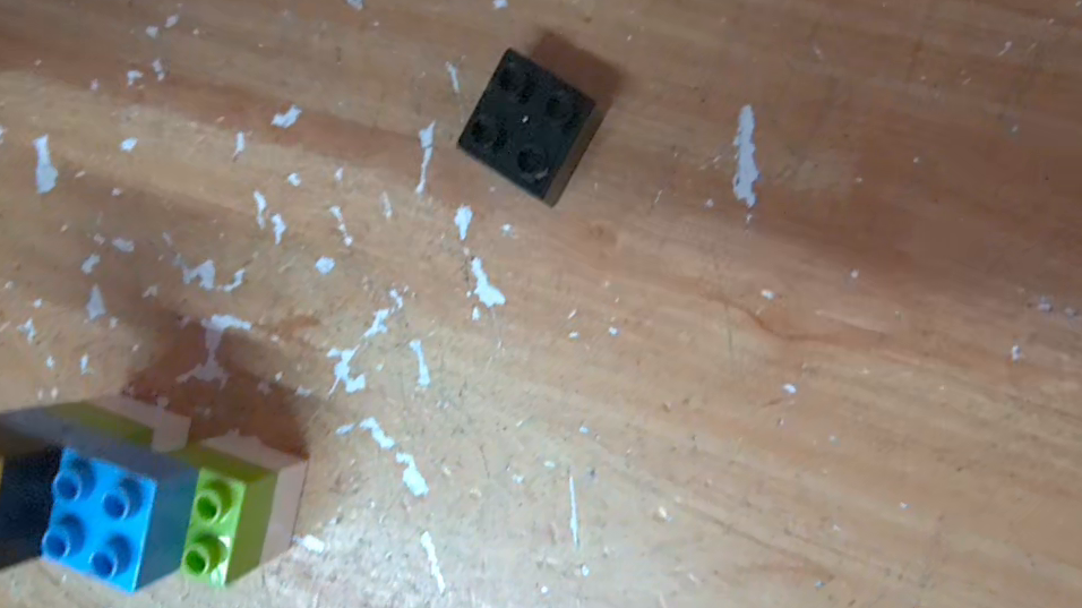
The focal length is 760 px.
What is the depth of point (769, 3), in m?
0.23
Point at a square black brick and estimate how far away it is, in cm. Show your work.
Position in the image: (532, 122)
Opposite edges: (479, 99), (581, 155)
Size in pixels = sqrt((581 - 479)^2 + (155 - 99)^2) = 116 px
Actual size: about 3.4 cm
Distance from the camera = focal length * actual size / size in pixels = 760 * 3.4 / 116 = 22.3 cm
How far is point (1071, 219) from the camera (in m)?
0.21
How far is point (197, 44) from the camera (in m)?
0.27
